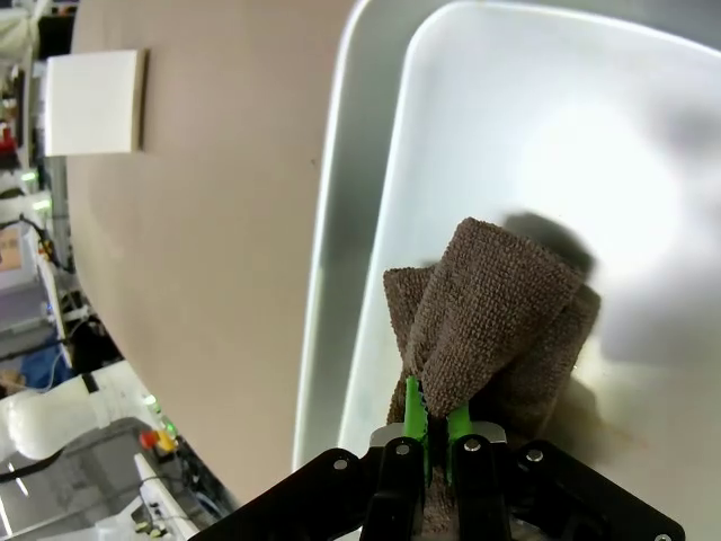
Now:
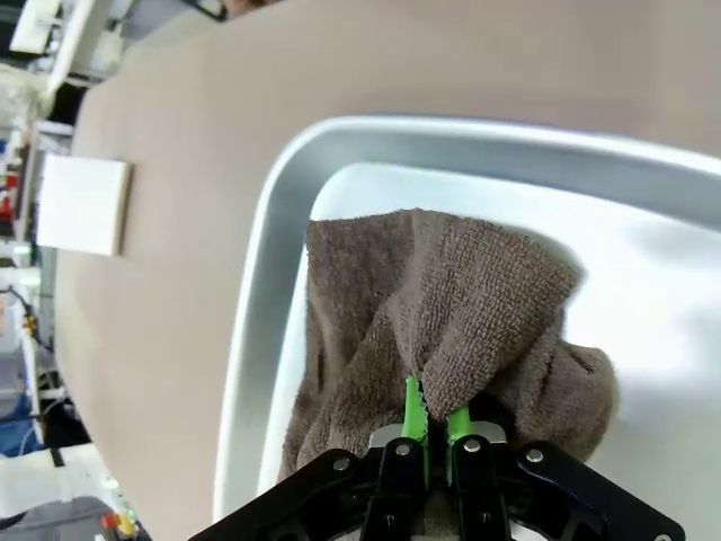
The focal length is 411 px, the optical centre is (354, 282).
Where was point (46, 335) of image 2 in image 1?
[64, 256]
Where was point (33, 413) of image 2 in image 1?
[59, 337]
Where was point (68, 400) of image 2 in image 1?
[92, 318]
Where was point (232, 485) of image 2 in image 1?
[311, 399]
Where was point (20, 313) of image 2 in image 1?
[35, 240]
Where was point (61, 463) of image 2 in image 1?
[95, 388]
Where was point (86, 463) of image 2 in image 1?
[120, 383]
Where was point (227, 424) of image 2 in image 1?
[305, 328]
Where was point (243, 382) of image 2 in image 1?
[326, 275]
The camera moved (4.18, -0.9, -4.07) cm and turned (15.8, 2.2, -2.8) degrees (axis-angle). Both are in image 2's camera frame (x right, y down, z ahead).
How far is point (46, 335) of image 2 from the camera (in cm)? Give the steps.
Same point in image 1: (64, 256)
Lens distortion: too large to triangulate
Depth by eye ≈ 166.0 cm
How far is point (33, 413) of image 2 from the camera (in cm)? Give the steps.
Same point in image 1: (59, 337)
Lens distortion: too large to triangulate
Depth by eye ≈ 168.7 cm
